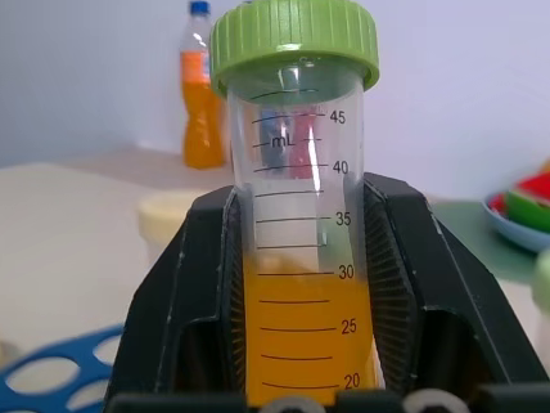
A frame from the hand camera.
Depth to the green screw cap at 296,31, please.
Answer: I'd estimate 84 millimeters.
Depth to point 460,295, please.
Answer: I'd estimate 67 millimeters.
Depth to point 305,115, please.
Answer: I'd estimate 89 millimeters.
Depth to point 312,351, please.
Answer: I'd estimate 97 millimeters.
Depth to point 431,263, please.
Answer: I'd estimate 71 millimeters.
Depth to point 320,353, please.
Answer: I'd estimate 97 millimeters.
